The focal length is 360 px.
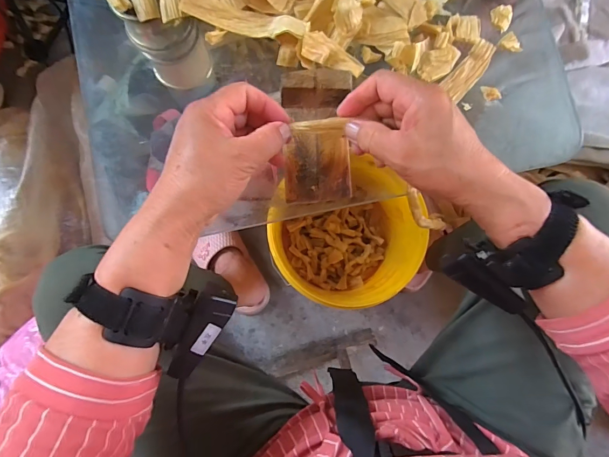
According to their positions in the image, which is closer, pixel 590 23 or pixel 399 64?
pixel 399 64

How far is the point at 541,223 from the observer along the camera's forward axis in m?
0.238

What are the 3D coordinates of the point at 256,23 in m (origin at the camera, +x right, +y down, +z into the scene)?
(-0.047, -0.203, 0.352)

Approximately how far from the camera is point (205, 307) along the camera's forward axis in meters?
0.276

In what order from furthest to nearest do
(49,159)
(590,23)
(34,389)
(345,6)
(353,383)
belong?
(590,23) > (49,159) > (353,383) > (345,6) > (34,389)

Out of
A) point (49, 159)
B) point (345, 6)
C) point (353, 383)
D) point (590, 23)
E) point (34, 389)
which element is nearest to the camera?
point (34, 389)

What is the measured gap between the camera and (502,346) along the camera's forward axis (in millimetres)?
373

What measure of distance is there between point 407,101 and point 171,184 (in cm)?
17.1

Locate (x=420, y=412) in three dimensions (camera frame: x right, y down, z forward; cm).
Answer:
(11.1, 17.5, 35.4)

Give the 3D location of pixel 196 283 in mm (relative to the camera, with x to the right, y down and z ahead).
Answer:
(-158, 80, 542)

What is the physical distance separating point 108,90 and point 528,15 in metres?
0.898

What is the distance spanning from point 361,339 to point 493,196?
22.69 inches

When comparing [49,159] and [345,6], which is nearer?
[345,6]

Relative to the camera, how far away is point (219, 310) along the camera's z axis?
280mm

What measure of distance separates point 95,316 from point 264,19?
0.303 meters

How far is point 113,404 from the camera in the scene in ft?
0.786

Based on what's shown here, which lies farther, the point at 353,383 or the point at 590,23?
the point at 590,23

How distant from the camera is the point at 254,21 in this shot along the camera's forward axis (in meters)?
0.352

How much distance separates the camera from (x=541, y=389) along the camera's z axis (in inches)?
13.66

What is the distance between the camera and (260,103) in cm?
27.9

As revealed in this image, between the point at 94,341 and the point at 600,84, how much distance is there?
923mm

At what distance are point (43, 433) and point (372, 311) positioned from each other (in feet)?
2.136

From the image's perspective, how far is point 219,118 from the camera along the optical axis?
25.8 centimetres
